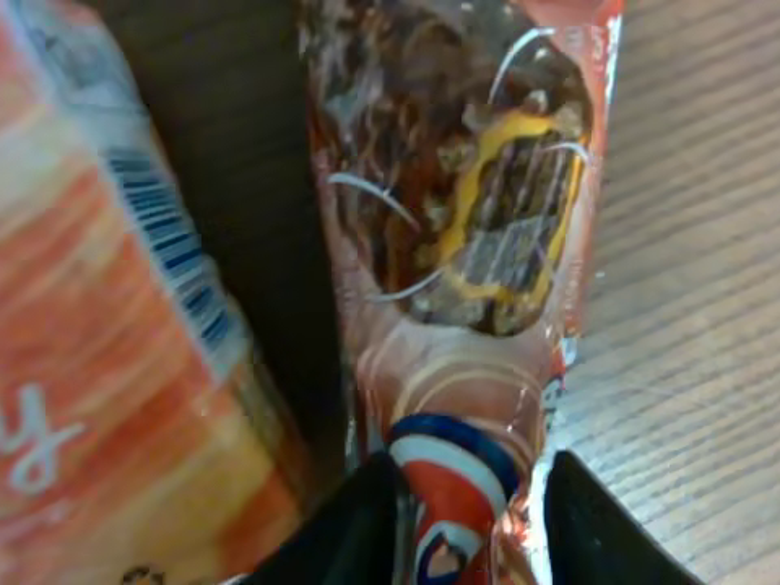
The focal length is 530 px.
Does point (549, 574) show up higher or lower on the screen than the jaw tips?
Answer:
lower
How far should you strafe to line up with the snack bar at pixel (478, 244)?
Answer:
right by 3 mm
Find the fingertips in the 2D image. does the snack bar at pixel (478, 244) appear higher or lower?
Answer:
higher
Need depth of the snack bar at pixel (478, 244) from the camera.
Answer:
70 mm
